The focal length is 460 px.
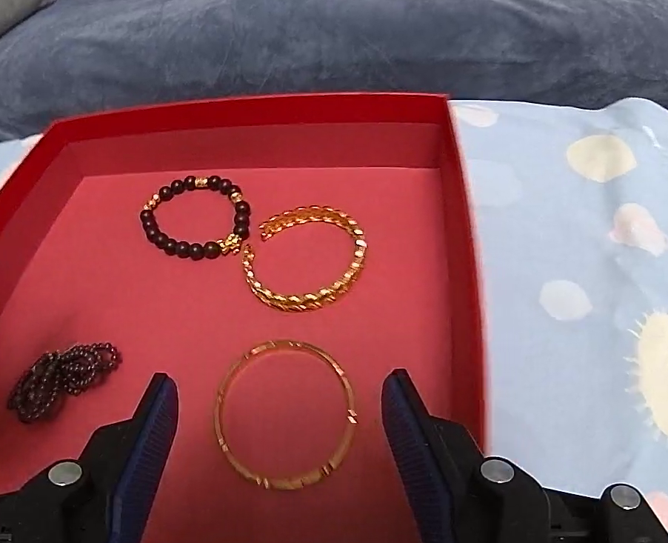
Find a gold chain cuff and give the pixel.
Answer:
[307, 261]

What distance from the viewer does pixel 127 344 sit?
193 mm

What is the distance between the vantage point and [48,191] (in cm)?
24.4

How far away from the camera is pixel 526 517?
66 mm

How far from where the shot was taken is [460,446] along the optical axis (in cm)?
8.9

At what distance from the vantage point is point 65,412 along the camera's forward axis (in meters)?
0.170

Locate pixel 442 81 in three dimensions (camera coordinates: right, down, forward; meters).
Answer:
(0.175, -0.293, 0.662)

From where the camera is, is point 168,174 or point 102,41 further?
point 102,41

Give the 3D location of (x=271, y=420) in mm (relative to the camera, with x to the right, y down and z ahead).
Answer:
(-23, 57, 167)

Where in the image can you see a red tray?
(470, 291)

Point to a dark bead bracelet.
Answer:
[196, 217]

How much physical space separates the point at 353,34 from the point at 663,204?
54.5 cm

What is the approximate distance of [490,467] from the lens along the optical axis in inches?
3.13

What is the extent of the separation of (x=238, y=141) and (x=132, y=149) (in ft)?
0.232

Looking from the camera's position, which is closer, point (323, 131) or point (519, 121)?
point (323, 131)

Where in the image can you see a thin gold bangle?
(285, 413)

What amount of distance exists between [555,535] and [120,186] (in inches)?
11.25

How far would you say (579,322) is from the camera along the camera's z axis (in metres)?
0.182

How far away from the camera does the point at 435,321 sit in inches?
7.44

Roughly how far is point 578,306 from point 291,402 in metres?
0.132

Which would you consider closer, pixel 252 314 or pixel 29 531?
pixel 29 531
